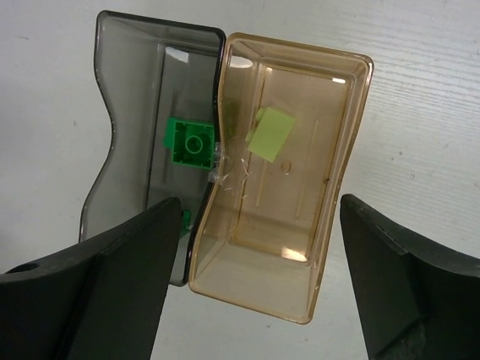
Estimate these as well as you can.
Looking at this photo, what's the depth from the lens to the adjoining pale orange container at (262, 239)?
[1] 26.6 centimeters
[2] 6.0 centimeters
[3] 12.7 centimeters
1
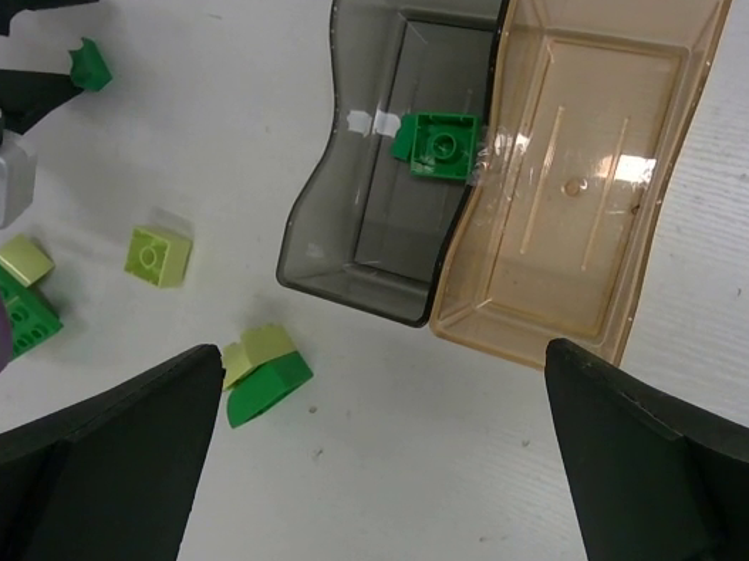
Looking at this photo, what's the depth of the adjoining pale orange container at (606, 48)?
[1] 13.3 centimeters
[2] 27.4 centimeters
2
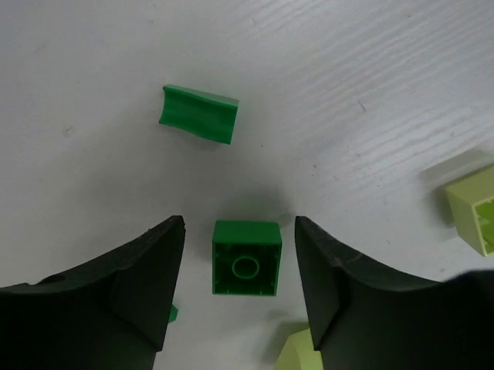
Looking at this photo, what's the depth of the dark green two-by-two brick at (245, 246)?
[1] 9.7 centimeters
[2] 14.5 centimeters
2
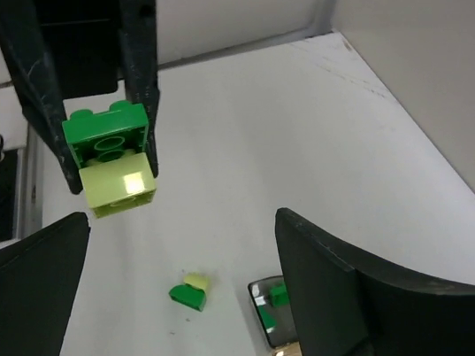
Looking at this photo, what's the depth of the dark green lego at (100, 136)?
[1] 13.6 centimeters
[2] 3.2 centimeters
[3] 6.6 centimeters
1
